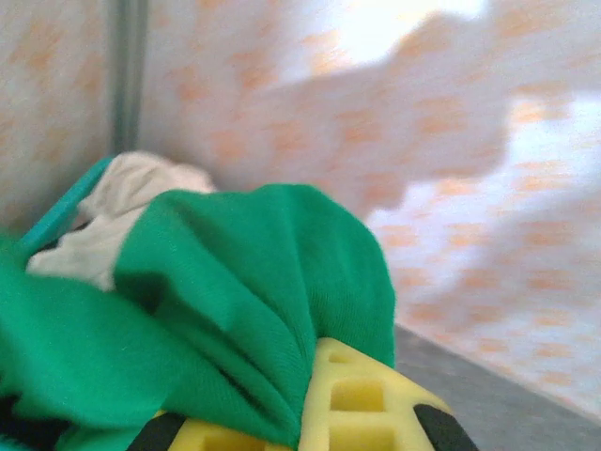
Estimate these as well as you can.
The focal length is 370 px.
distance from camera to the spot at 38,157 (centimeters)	41.1
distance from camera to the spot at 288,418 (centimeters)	6.0
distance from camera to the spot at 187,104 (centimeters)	49.7
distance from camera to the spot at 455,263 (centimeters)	55.7
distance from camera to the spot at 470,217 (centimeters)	49.4
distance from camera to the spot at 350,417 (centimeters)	6.0
